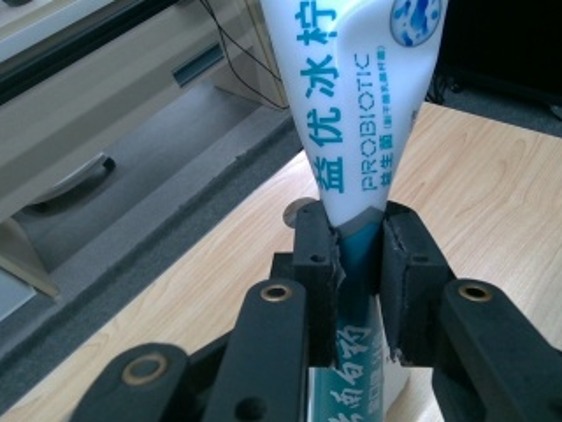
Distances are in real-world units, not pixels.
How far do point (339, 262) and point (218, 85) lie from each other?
216.0 cm

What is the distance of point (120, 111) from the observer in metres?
1.34

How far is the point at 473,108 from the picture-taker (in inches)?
56.33

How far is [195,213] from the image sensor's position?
151.9 centimetres

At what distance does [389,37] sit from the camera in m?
0.07

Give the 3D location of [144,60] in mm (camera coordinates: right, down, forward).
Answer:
(-455, -506, 1323)

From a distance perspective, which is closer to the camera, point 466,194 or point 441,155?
point 466,194

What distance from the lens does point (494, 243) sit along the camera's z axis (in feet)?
1.18

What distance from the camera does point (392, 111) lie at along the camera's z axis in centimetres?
8.0

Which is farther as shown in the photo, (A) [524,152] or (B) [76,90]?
(B) [76,90]

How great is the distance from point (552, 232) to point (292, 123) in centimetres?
142.6

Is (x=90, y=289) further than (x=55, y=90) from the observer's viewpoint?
Yes

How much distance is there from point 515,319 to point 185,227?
1.48 meters

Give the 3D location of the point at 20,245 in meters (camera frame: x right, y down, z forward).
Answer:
(-0.997, 0.131, 1.548)

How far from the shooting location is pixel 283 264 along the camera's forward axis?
89 mm

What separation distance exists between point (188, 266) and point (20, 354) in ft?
3.98

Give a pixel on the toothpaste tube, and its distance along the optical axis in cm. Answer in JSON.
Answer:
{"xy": [364, 115], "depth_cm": 8.0}

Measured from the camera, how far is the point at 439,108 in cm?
51.5
